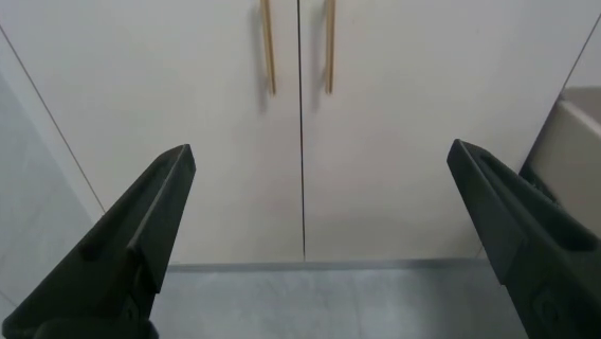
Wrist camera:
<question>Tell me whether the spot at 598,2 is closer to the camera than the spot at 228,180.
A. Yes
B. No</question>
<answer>A</answer>
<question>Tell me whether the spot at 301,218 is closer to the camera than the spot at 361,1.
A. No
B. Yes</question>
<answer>A</answer>
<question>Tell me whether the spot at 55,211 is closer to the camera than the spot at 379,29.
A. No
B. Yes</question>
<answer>A</answer>
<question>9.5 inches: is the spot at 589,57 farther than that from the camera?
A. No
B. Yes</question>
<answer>B</answer>
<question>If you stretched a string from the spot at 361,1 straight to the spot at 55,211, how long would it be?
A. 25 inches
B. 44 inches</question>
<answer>A</answer>
